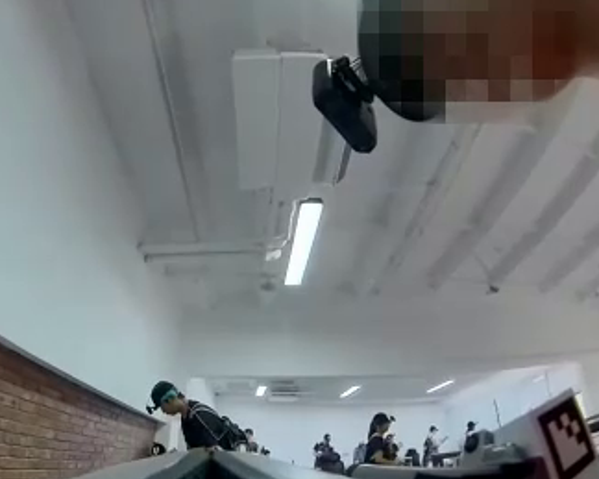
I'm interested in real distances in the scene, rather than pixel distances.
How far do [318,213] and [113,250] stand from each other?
172.2 cm

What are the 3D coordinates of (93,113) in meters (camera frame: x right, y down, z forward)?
(-1.303, -0.959, 1.582)

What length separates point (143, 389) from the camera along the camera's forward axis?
2.103 metres

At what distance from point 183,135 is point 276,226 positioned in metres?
1.118

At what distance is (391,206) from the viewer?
3406 mm

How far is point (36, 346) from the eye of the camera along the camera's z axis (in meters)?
0.831

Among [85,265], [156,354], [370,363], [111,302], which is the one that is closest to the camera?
[85,265]

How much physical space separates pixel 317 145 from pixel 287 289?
281.1 centimetres

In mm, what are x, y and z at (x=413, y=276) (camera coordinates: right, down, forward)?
(1787, 516, 4528)

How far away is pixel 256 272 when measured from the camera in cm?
344.5

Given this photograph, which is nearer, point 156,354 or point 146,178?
point 146,178

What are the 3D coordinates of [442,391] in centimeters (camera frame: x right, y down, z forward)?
(318.3, 290.7, 538.7)

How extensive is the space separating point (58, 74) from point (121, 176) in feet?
3.240

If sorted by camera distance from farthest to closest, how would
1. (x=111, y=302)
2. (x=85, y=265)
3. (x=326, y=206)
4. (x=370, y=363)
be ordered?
(x=370, y=363)
(x=326, y=206)
(x=111, y=302)
(x=85, y=265)

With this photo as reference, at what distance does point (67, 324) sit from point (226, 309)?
2960 mm

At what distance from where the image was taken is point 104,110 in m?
1.739

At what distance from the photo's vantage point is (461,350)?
4.351 meters

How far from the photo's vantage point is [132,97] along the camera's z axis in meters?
1.753

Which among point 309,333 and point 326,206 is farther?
point 309,333

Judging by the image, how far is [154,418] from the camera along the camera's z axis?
2.432 m

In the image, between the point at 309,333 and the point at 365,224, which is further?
the point at 309,333

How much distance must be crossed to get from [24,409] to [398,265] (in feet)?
14.156

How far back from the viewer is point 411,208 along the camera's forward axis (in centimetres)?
344.1
